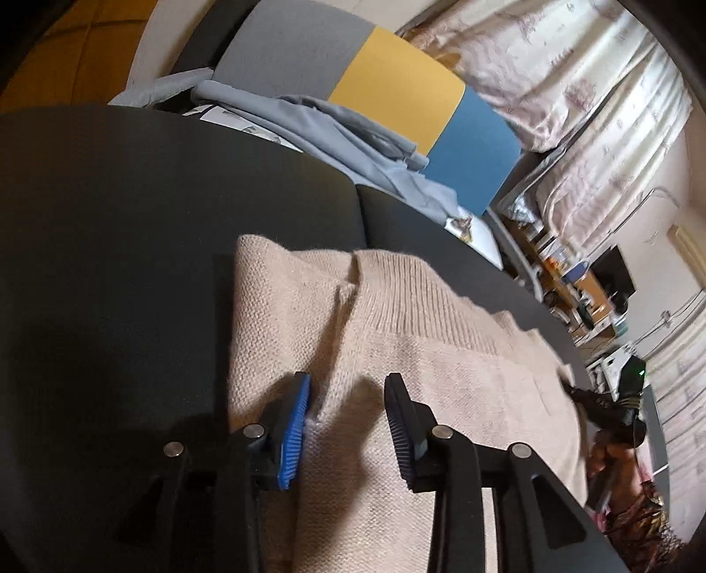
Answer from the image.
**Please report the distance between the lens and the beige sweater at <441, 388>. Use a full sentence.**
Judging by eye, the beige sweater at <441, 388> is 0.159 meters from the camera.

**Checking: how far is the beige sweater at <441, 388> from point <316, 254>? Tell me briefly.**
Straight-line distance, the beige sweater at <441, 388> to point <316, 254>: 0.127 meters.

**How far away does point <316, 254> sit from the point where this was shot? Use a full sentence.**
In camera coordinates, point <316, 254> has a depth of 0.195 meters.

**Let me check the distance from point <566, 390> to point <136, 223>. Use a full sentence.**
A string stretched from point <566, 390> to point <136, 223> would measure 0.515 meters.

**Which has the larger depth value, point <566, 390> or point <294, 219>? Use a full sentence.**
Given point <566, 390> and point <294, 219>, the farther one from the lens is point <566, 390>.

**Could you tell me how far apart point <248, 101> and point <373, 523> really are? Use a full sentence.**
The actual distance between point <248, 101> and point <373, 523> is close to 0.756 meters.

